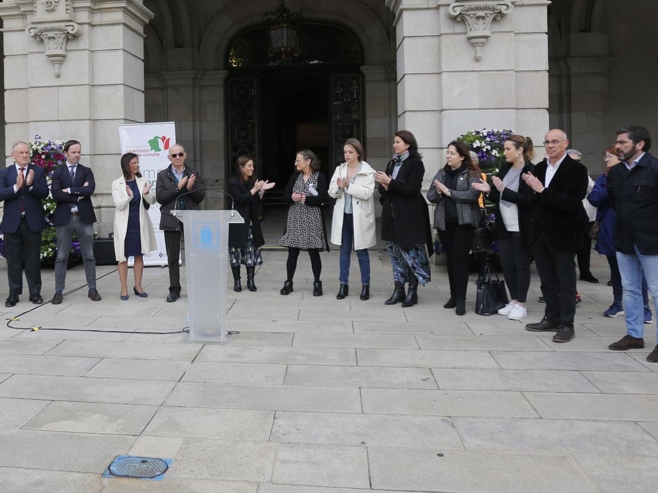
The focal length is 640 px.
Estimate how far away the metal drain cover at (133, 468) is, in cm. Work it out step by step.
Opposite edges: (109, 464), (168, 469)
True size: about 30.9 cm
Apparent size = sqrt((168 - 109)^2 + (469 - 464)^2) = 59 px
Depth = focal length * true size / apparent size = 640 * 30.9 / 59 = 335.2 cm
